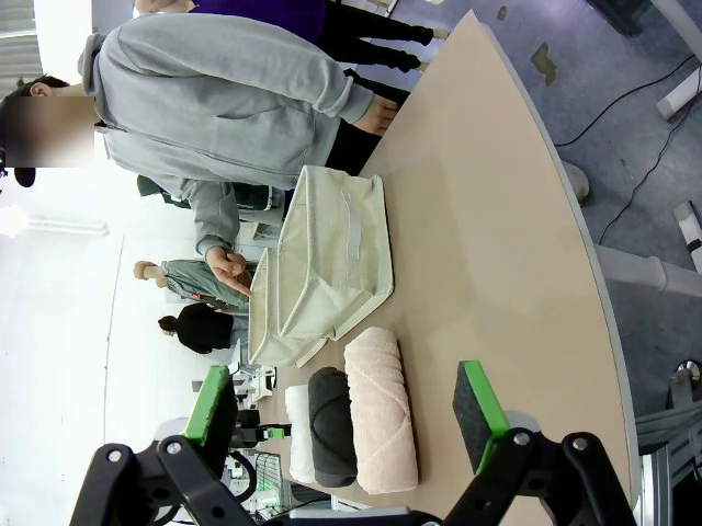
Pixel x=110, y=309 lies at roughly 4.14 m from the camera.
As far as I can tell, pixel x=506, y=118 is 0.37 m from the camera.
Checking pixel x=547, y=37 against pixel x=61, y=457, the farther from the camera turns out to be pixel x=61, y=457.
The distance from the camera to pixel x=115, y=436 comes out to 3.45 m.
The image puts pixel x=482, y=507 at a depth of 0.07 m.
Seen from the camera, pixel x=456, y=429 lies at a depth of 0.40 m.
